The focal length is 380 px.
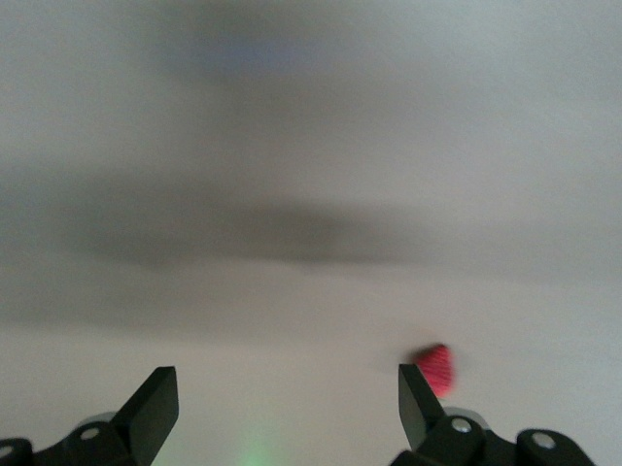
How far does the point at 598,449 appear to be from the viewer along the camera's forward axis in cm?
33.9

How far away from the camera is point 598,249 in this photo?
8.81 inches

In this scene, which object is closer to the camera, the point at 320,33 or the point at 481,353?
the point at 320,33

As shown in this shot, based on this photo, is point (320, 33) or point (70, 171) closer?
point (320, 33)

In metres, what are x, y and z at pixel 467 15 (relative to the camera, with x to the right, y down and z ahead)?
(0.066, -0.094, 0.159)

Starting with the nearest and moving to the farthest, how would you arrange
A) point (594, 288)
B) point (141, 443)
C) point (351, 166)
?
1. point (141, 443)
2. point (351, 166)
3. point (594, 288)

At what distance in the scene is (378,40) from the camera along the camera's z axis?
0.545 feet

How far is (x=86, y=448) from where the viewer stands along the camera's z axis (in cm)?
9.7

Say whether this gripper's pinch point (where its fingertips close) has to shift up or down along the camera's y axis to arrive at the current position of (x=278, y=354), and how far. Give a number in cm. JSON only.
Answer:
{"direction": "down", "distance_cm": 3.3}

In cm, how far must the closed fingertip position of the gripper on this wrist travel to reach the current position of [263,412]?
19.7

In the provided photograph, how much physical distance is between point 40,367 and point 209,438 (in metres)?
0.16

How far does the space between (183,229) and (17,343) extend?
0.615 feet

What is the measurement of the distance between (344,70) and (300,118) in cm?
3.1

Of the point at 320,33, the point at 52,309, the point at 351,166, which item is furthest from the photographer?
the point at 52,309

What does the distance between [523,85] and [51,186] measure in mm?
254

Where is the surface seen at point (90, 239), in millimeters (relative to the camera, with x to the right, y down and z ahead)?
(-139, 3, 233)

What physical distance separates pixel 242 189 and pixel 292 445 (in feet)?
0.89

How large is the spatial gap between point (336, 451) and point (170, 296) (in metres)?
0.23

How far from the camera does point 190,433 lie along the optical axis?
35.3cm

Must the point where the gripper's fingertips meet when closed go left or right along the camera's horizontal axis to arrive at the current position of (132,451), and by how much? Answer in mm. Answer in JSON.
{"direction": "left", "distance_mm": 44}

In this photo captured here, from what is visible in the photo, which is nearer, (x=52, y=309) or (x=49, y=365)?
(x=52, y=309)

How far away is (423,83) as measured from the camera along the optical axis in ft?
0.57

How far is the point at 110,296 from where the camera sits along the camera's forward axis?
0.850 feet

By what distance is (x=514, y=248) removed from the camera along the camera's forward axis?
0.746ft

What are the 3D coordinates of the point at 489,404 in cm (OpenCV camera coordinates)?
(14.7, 14.2, 31.1)

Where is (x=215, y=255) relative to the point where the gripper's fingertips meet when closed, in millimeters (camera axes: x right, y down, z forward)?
(-51, -46, 72)

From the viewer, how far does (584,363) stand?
0.28 m
